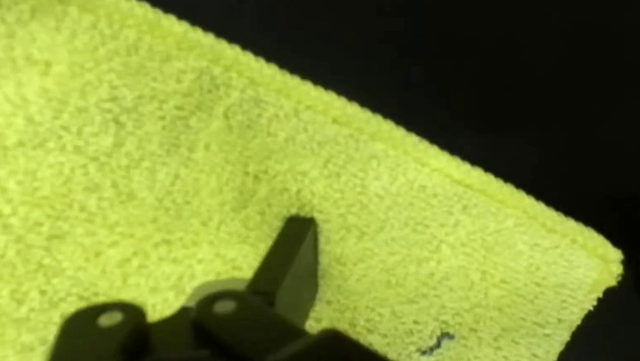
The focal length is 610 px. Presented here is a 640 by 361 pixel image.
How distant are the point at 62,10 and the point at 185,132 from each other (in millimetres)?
36

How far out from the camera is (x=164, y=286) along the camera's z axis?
14.9 cm

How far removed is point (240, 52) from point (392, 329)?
78 mm

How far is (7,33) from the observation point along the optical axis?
0.133 metres

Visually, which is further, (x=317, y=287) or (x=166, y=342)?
(x=317, y=287)

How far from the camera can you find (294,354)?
94mm

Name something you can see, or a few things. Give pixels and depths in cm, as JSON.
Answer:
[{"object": "towel", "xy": [74, 161], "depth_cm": 14.1}]

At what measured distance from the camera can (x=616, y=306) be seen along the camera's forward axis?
159 mm

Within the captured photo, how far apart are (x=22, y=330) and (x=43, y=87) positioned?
0.057m

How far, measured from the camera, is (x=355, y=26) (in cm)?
13.6

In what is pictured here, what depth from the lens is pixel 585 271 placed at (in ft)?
0.497

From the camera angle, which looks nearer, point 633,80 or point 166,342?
point 166,342

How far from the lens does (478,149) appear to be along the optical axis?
0.145 metres

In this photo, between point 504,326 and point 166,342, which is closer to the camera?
point 166,342

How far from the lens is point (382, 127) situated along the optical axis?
14.1cm

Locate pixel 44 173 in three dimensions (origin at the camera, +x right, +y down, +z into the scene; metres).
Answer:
(-0.061, -0.002, 0.142)

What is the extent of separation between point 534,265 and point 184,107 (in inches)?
3.64

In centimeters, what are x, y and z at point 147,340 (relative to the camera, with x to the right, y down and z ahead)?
(-2.9, 2.7, 10.6)
